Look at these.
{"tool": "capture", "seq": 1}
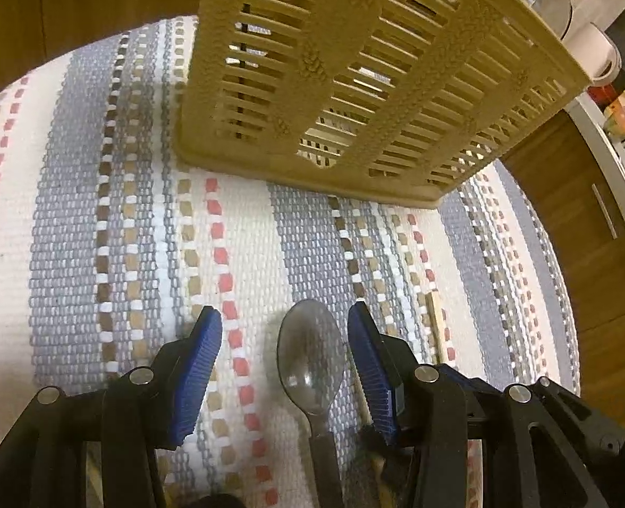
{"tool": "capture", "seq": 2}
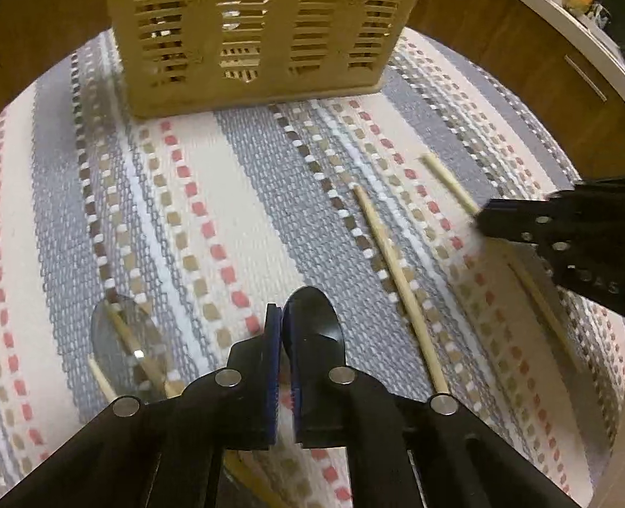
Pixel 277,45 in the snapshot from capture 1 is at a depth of 0.099 m.
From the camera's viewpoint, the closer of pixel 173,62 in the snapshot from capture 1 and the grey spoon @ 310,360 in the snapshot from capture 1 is the grey spoon @ 310,360 in the snapshot from capture 1.
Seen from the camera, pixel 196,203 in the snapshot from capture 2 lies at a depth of 0.158 m.
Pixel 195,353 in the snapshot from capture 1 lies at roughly 0.089 m from the camera.
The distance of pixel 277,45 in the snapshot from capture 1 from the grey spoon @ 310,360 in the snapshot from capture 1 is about 0.132 m.
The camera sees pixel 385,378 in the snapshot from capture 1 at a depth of 0.082 m.
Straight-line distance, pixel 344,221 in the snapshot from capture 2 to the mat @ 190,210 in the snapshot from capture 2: 0.080 m.
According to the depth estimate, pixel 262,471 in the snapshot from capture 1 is 0.120 m from the camera.
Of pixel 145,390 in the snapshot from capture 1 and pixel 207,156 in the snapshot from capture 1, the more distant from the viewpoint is pixel 207,156 in the snapshot from capture 1.
